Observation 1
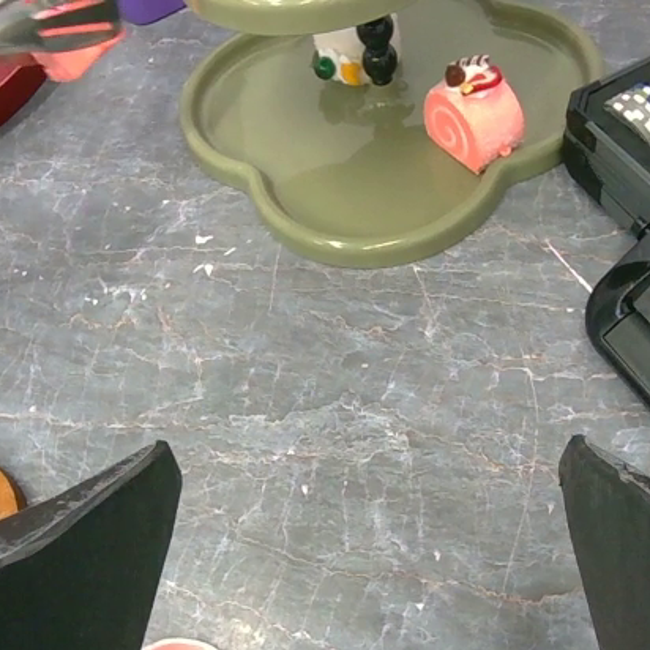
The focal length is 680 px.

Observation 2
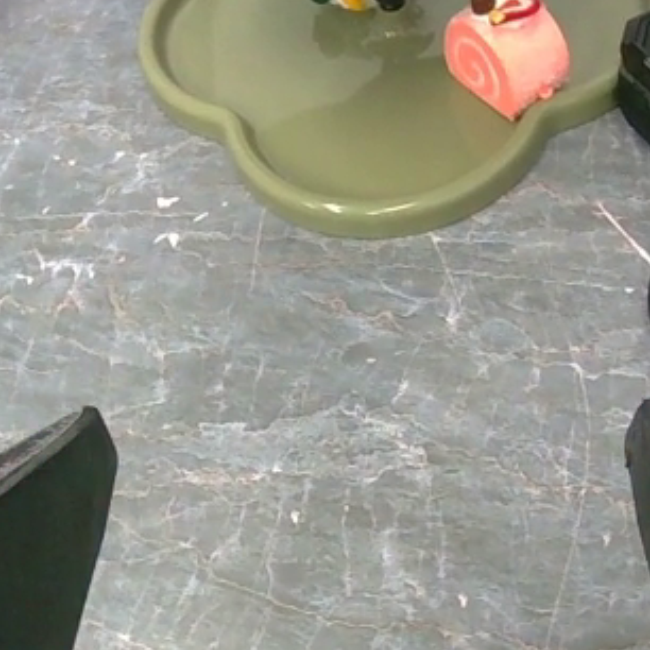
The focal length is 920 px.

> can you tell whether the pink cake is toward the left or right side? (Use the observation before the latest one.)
right
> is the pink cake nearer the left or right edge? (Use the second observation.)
right
